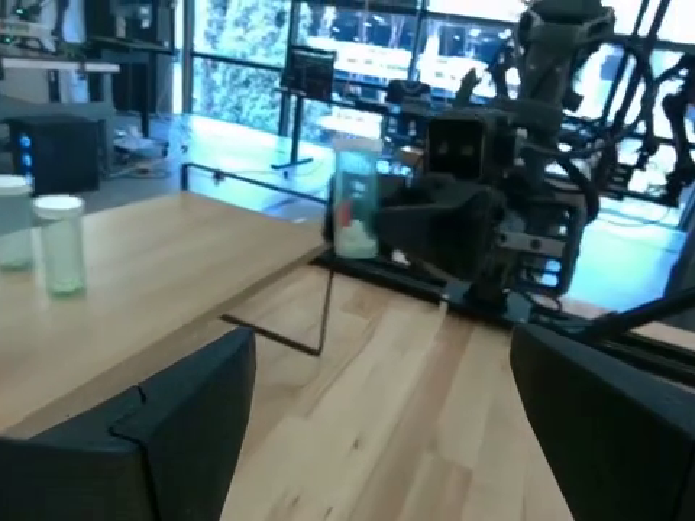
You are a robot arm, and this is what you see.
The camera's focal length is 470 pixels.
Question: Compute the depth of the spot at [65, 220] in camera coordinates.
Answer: around 0.9 ft

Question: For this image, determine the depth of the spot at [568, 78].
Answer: around 1.5 ft

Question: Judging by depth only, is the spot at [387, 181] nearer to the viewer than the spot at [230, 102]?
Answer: yes

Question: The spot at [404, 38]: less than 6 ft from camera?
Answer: no

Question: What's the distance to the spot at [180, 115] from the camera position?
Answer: around 16.2 ft

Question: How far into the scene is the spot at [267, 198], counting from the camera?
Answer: around 12.2 ft

